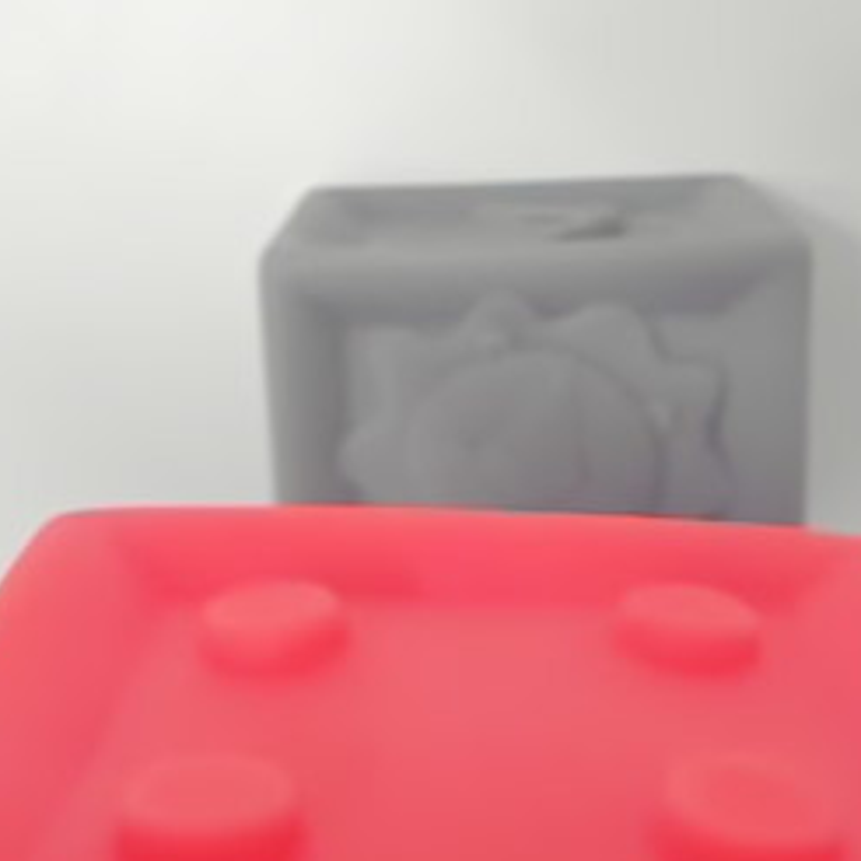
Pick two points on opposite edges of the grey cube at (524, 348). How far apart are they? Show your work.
True size: about 5.4 cm
Endpoints: (267, 348), (806, 348)
Apparent size = 806 - 267 = 539 px
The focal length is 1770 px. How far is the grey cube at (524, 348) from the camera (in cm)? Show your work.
Depth = focal length * true size / apparent size = 1770 * 5.4 / 539 = 17.7 cm
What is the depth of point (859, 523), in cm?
23.4
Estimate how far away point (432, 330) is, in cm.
17.6
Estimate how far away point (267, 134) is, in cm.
22.0
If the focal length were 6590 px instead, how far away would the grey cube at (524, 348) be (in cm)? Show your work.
Depth = focal length * true size / apparent size = 6590 * 5.4 / 539 = 66.0 cm
